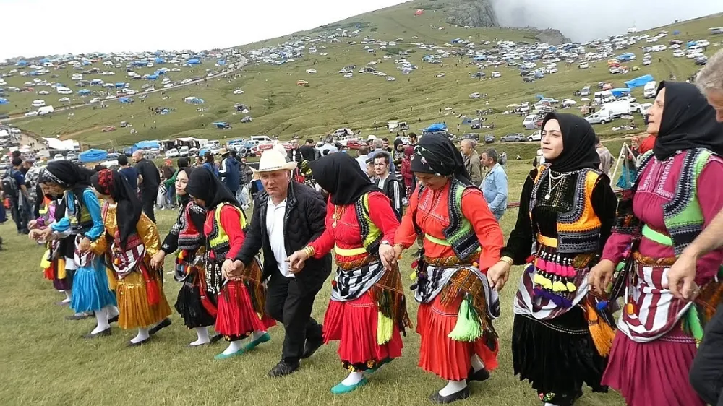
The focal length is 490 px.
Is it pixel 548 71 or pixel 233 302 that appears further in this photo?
pixel 548 71

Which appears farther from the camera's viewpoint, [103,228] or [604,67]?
[604,67]

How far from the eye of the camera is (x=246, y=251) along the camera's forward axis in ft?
14.3

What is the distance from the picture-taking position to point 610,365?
8.48ft

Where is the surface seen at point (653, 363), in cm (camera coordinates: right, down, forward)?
(140, 77, 235)

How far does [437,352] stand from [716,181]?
2.00 metres

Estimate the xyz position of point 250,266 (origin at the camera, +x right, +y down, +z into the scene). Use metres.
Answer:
(-1.13, 0.65, 4.96)

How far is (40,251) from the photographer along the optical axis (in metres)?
10.7

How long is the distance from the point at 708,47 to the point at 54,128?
84809 mm

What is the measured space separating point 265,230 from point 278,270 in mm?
398

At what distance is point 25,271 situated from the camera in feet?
29.9

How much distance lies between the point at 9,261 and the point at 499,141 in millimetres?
27096

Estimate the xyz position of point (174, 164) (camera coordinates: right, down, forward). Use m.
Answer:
(-13.65, -2.83, 35.66)

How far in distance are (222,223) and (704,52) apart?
243 feet

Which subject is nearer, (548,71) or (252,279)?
(252,279)

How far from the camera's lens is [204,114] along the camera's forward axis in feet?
216

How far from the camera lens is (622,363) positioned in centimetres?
251

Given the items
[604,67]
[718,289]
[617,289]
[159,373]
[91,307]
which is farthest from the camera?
[604,67]

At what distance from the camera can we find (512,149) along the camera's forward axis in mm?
28234

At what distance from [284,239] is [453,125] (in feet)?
132

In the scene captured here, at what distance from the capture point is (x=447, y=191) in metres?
3.34

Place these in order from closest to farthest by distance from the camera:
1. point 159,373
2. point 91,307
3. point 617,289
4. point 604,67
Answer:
1. point 617,289
2. point 159,373
3. point 91,307
4. point 604,67

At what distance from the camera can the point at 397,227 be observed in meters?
3.71
